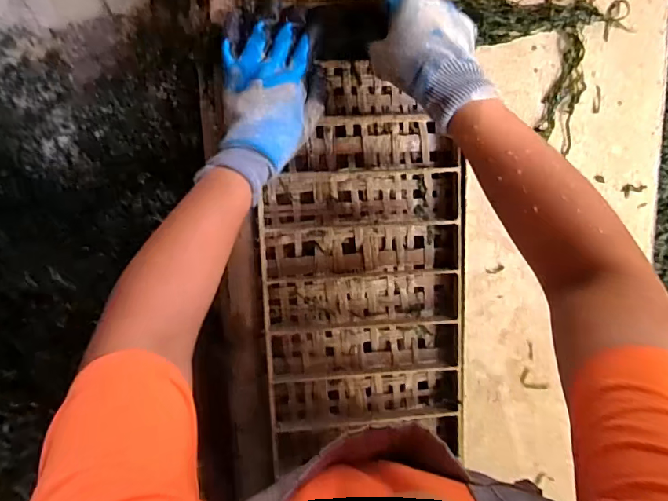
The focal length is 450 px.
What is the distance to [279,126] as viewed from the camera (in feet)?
1.457

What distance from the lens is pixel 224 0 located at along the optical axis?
1.578 feet

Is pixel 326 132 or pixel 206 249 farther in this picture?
pixel 326 132

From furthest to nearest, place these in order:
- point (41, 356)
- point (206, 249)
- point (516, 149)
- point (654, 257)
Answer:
point (654, 257)
point (41, 356)
point (206, 249)
point (516, 149)

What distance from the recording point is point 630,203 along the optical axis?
1.737 feet

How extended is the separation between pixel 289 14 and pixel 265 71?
79mm

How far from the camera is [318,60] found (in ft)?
1.584

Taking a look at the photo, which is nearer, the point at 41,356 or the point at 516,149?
the point at 516,149

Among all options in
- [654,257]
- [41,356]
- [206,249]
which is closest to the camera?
[206,249]

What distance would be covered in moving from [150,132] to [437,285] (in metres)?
0.415

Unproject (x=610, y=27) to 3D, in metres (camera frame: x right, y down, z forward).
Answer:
(0.308, -0.248, 0.489)

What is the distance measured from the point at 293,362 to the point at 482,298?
0.238m

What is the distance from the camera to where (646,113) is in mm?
512

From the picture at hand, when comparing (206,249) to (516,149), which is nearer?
(516,149)

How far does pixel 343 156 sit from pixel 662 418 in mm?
387

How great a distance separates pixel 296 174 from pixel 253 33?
0.498ft

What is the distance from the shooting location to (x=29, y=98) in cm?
64.6

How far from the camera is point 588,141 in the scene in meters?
0.512

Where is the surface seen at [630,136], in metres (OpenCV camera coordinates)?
(0.347, -0.133, 0.514)

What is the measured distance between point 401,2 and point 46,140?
489 millimetres

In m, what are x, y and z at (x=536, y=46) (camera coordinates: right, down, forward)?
(0.224, -0.224, 0.487)

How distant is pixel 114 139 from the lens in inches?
23.57

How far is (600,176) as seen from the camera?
0.522 metres
